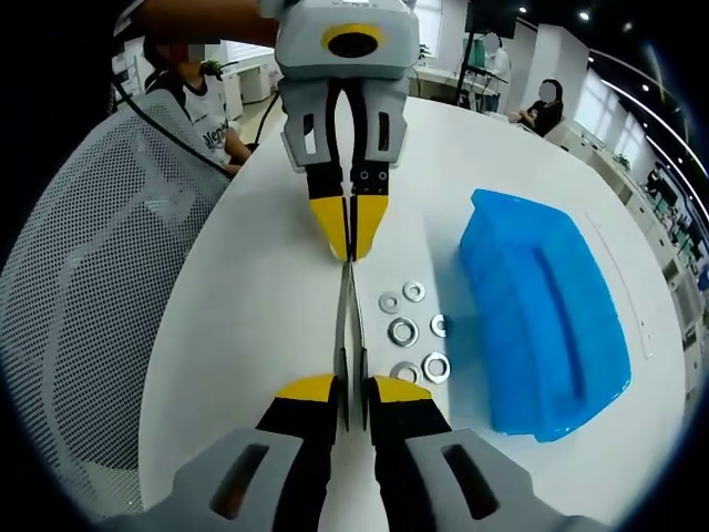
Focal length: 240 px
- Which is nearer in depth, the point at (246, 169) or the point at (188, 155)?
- the point at (188, 155)
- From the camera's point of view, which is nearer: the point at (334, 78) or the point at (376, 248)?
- the point at (334, 78)
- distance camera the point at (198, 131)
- 46.1 cm
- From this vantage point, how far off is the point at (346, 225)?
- 14.9 cm
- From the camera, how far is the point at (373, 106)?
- 11.9 cm
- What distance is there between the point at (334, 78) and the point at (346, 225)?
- 9.8 cm
